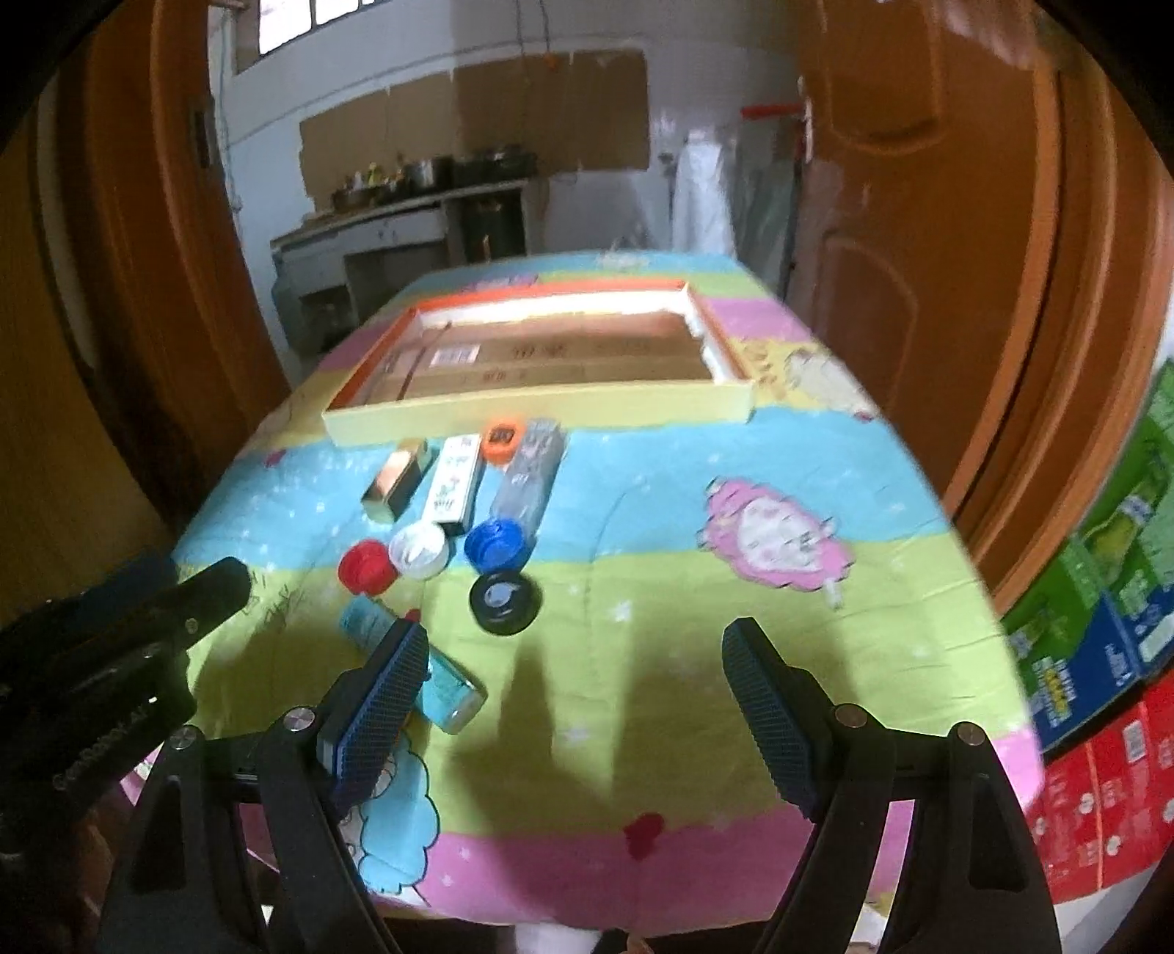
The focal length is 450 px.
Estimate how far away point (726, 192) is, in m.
1.209
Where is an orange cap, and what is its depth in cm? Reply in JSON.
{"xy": [503, 435], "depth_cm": 27.8}
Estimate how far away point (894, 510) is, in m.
0.225
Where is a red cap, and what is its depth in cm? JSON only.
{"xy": [365, 568], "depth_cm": 21.1}
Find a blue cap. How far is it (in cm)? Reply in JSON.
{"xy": [495, 544], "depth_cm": 22.0}
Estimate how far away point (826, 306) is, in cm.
87.0
